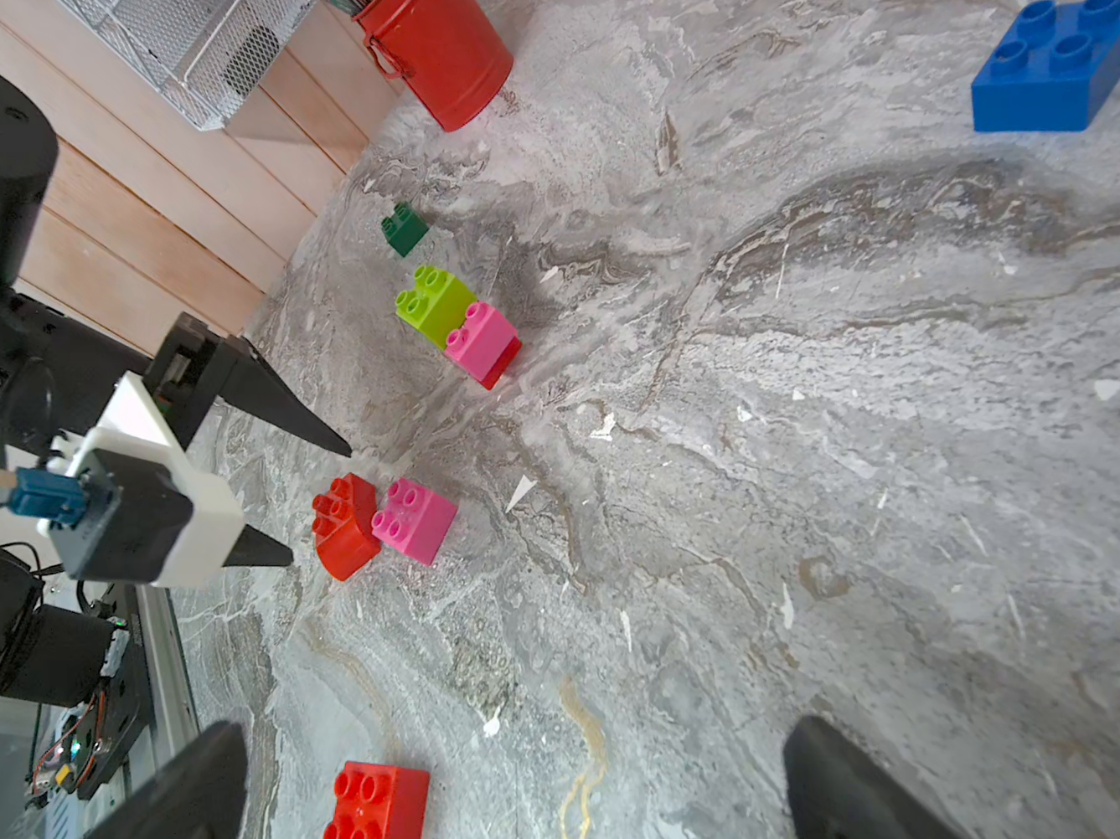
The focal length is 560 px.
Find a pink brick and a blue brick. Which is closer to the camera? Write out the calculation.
Pink brick: pixel (482, 340), depth: about 29.3 cm
Blue brick: pixel (1051, 71), depth: about 18.1 cm
Comparison: 18.1 < 29.3
Answer: blue brick
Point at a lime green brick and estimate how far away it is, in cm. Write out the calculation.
Pixel: (431, 305)
Opposite edges: (416, 328), (454, 276)
Apparent size = sqrt((454 - 416)^2 + (328 - 276)^2) = 64 px
Real size: about 3.2 cm
Depth = focal length * real size / apparent size = 560 * 3.2 / 64 = 28.0 cm
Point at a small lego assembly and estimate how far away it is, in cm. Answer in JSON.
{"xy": [381, 797], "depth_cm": 21.6}
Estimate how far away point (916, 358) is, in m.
0.19
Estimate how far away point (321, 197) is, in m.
0.71
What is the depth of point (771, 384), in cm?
21.6
